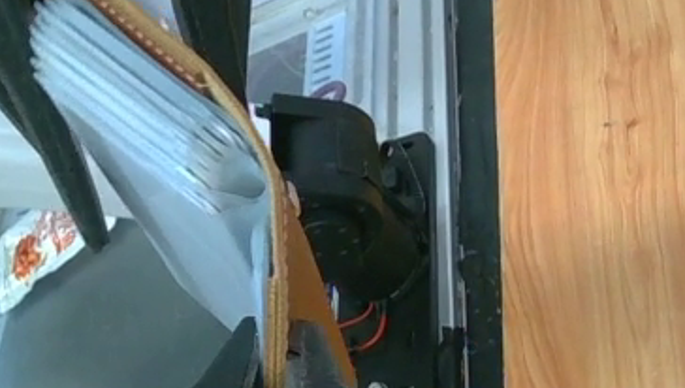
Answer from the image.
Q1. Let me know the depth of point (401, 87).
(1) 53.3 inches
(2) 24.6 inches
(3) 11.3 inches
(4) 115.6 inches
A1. 2

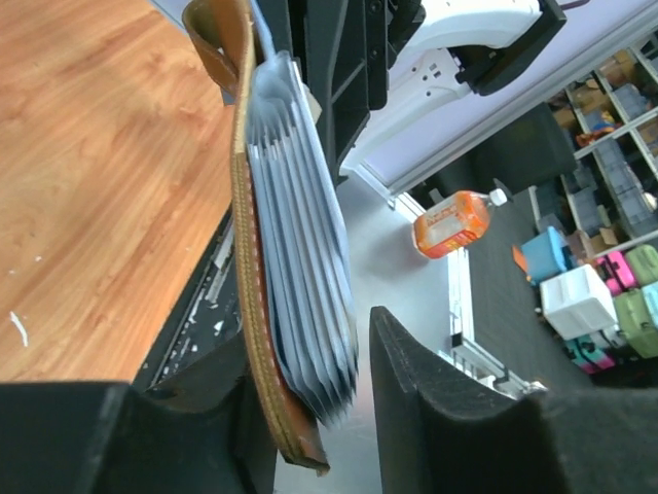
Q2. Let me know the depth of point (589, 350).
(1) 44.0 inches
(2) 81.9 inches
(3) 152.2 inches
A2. 3

